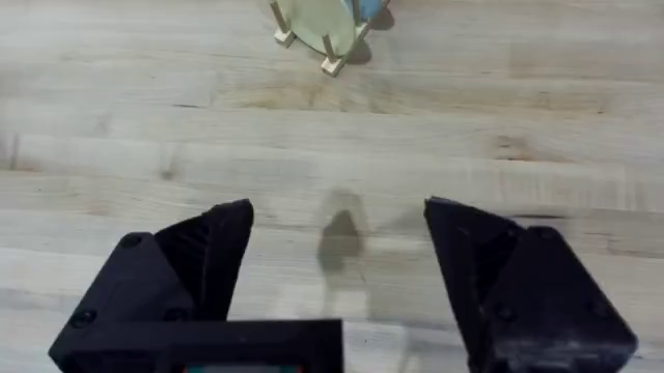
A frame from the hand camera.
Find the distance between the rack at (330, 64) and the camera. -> I'd estimate 0.421 meters.
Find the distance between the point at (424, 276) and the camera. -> I'd estimate 0.392 meters.
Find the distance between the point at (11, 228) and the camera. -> I'd estimate 0.447 meters.
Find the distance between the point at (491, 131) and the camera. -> I'd estimate 0.408 meters.
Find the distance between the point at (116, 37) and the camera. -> I'd estimate 0.471 meters.
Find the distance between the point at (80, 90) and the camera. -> I'd estimate 0.465 meters.
